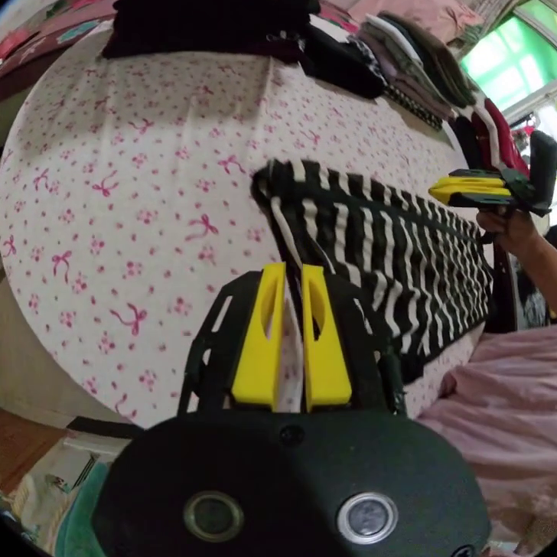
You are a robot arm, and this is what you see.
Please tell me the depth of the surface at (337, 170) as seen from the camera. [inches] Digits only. 11.8
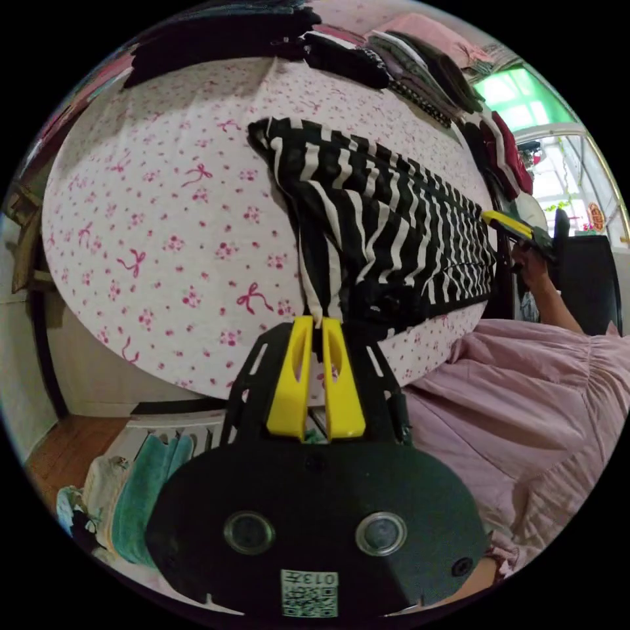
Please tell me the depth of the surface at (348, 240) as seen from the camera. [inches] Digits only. 7.8
